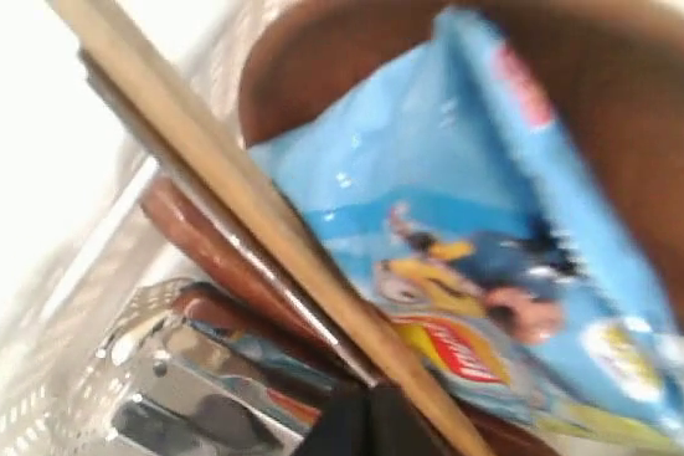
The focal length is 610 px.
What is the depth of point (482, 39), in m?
0.102
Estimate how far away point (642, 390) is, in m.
0.116
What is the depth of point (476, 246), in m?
0.112
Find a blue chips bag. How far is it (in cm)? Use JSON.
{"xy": [441, 183], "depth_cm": 11.2}
